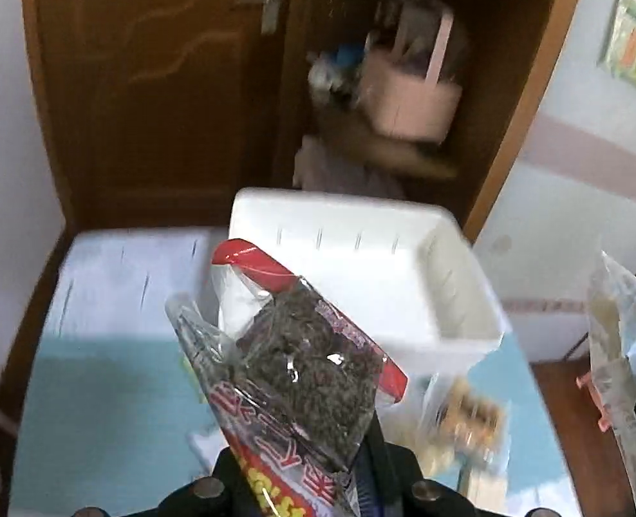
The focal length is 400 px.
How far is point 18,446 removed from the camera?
31.5 centimetres

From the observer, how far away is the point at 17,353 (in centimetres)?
97.3

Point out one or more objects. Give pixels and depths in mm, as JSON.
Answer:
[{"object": "desk", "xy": [100, 368], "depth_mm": 408}, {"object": "wooden door", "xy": [158, 40], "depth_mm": 1026}, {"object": "white bin", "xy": [376, 278], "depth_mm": 578}]

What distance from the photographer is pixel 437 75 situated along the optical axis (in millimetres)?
735

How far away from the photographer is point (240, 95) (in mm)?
1206

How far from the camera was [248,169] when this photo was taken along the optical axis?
1.416m

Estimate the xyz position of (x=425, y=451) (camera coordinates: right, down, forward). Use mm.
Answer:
(111, 193, 359)

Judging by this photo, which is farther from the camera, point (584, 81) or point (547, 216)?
point (547, 216)

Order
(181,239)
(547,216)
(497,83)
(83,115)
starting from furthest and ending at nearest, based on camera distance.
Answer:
1. (83,115)
2. (547,216)
3. (497,83)
4. (181,239)

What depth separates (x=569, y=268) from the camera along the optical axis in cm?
96.6

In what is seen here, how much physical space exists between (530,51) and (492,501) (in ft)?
2.223

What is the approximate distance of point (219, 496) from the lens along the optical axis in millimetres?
69

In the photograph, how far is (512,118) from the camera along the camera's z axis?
0.624 metres

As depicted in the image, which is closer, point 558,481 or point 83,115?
point 558,481

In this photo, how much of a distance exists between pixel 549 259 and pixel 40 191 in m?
1.626

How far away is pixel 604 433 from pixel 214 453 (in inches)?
60.52

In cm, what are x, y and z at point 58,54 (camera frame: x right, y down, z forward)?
(-83.0, -70.9, 96.9)

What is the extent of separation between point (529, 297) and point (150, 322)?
1.013 meters
